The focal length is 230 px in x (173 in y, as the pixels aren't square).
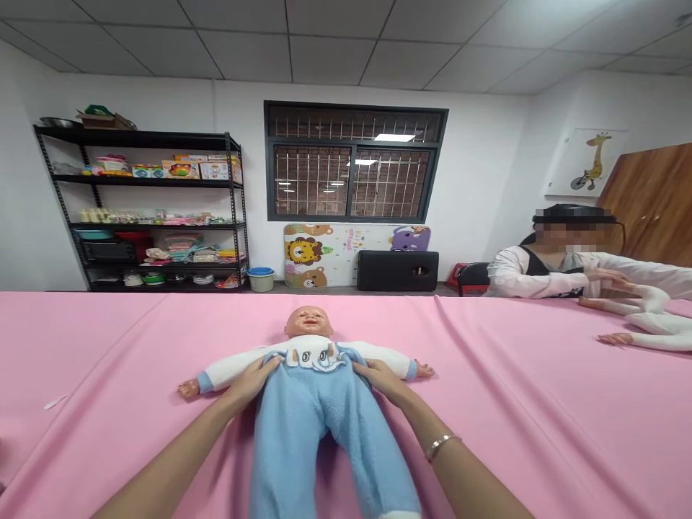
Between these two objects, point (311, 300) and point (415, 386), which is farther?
point (311, 300)

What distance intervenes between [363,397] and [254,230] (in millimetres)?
2266

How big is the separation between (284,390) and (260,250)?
2231mm

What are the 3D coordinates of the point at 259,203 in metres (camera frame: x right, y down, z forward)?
(-0.862, -0.749, 2.200)

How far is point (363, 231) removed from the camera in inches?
97.89

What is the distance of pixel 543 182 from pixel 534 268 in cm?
194.5

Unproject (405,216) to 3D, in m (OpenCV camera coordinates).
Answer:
(0.678, -0.668, 2.798)

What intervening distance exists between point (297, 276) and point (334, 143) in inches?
72.12

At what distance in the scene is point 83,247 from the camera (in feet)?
6.667

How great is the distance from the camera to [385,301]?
891 mm

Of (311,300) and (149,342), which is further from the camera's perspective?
(311,300)

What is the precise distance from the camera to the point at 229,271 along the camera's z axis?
2211 millimetres

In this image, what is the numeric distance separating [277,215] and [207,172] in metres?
0.762

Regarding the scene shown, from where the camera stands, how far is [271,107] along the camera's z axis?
6.272ft

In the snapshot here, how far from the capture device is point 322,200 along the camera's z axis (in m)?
2.793

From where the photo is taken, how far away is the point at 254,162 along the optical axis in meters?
2.078

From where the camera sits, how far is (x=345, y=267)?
248.2 cm

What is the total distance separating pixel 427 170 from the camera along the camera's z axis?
2.533 meters

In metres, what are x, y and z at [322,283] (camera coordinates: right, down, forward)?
(-0.262, 0.356, 2.512)

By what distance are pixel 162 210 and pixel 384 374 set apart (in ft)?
8.965
